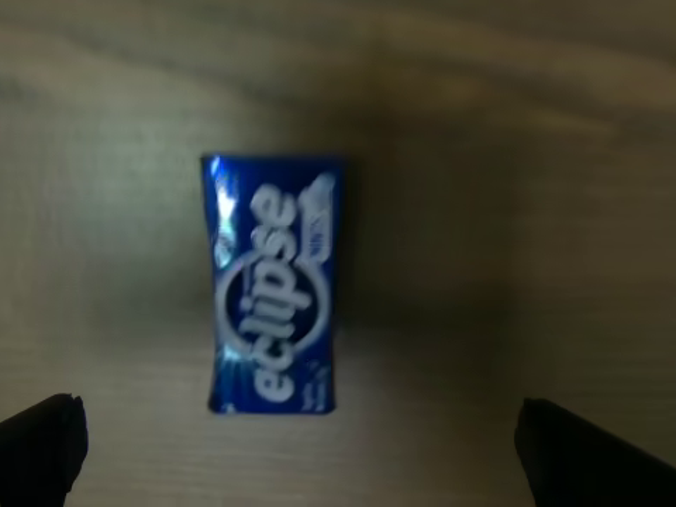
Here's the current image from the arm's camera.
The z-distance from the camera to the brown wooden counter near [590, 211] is 155 mm.
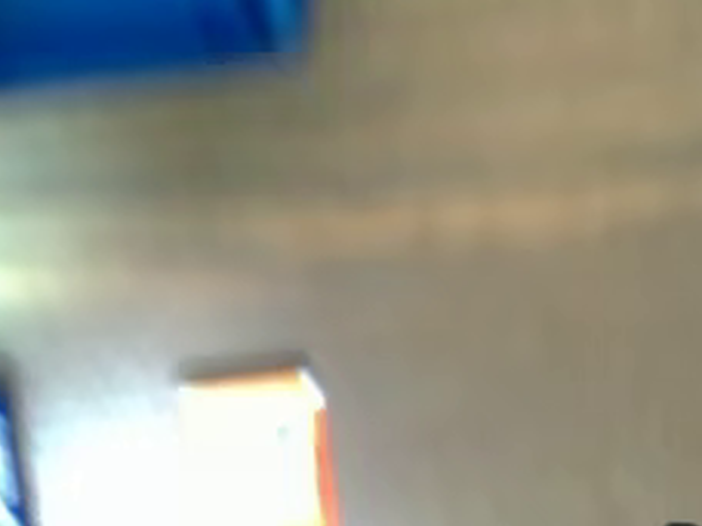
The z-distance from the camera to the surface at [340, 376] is 293 mm.
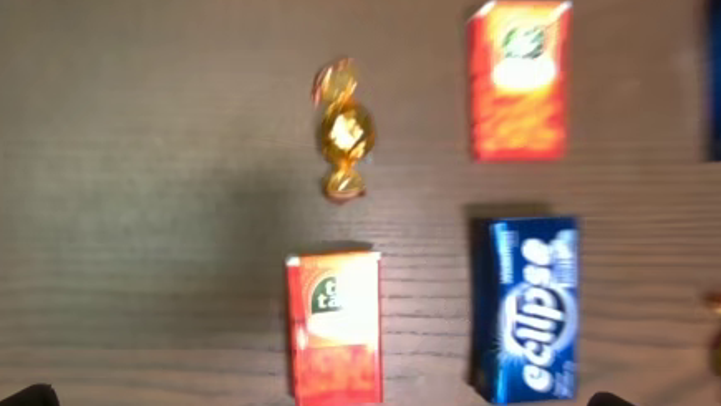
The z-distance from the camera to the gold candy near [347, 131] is 219 mm.
